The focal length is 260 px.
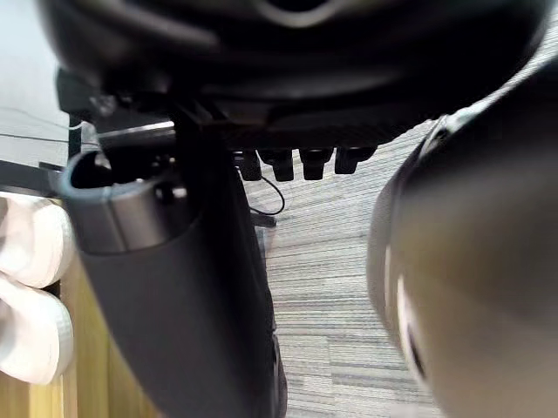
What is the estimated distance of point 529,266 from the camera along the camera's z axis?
2.41 inches

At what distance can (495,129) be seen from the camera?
7.2cm

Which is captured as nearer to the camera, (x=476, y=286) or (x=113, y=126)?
(x=113, y=126)

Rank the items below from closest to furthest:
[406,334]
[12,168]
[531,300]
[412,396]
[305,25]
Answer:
[305,25] → [531,300] → [406,334] → [12,168] → [412,396]

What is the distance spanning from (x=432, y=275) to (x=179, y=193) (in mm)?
80

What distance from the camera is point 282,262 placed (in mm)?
647

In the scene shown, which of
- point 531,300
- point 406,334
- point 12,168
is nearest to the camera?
point 531,300

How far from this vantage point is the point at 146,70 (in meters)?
0.043

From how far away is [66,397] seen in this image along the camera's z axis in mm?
258

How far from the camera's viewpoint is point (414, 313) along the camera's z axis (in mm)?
91

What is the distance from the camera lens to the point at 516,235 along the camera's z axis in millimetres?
64

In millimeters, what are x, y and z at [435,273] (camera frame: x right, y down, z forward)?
(48, 19, 83)

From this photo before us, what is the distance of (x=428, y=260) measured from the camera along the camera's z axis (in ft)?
0.281

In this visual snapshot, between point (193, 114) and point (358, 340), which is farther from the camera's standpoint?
point (358, 340)

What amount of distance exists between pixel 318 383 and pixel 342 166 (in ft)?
1.998

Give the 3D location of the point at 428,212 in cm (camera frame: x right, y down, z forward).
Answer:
(4.8, 0.0, 8.8)

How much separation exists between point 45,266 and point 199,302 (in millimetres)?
289

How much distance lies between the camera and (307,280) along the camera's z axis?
61.2 cm

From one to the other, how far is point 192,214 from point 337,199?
0.572m

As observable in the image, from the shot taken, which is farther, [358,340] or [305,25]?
[358,340]

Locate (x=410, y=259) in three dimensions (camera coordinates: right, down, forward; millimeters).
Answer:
(44, 17, 93)

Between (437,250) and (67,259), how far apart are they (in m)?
0.310

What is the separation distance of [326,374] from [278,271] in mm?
245
